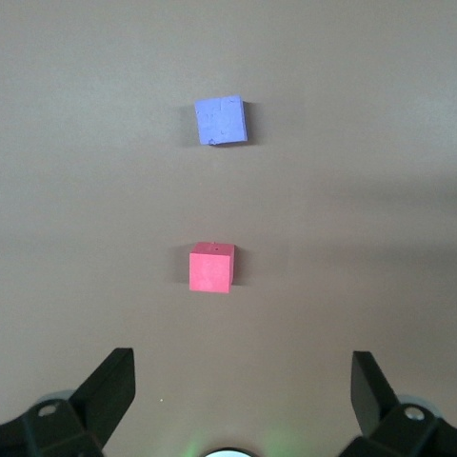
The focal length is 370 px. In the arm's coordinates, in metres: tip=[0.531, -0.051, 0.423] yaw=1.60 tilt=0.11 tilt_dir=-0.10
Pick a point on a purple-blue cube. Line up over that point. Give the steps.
Purple-blue cube: pixel (221, 121)
Spot straight below the gripper: (263, 219)
Gap right in the image ≈ -0.053 m
Gap up in the image ≈ 0.145 m
Image right, in the arm's axes = (cos(yaw), sin(yaw)) = (cos(1.60), sin(1.60)) = (-0.029, 1.000)
Image up, in the arm's axes = (-sin(yaw), cos(yaw)) = (-1.000, -0.029)
Move = gap right × image right + gap up × image up = -0.053 × (-0.029, 1.000) + 0.145 × (-1.000, -0.029) = (-0.143, -0.057) m
New position = tip + move = (0.531, -0.051) + (-0.143, -0.057) = (0.388, -0.108) m
Length of the move = √((-0.143)² + (-0.057)²) = 0.154 m
Lined up already (within 0.02 m)? 0.154 ≥ 0.02, so no
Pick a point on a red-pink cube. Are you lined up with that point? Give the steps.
Red-pink cube: pixel (211, 268)
Spot straight below the gripper: (263, 219)
Gap right in the image ≈ -0.077 m
Gap up in the image ≈ -0.062 m
Image right, in the arm's axes = (cos(yaw), sin(yaw)) = (cos(1.60), sin(1.60)) = (-0.029, 1.000)
Image up, in the arm's axes = (-sin(yaw), cos(yaw)) = (-1.000, -0.029)
Move = gap right × image right + gap up × image up = -0.077 × (-0.029, 1.000) + (-0.062) × (-1.000, -0.029) = (0.064, -0.075) m
New position = tip + move = (0.531, -0.051) + (0.064, -0.075) = (0.595, -0.126) m
Length of the move = √(0.064² + (-0.075)²) = 0.099 m
Lined up (within 0.02 m)? 0.099 ≥ 0.02, so no
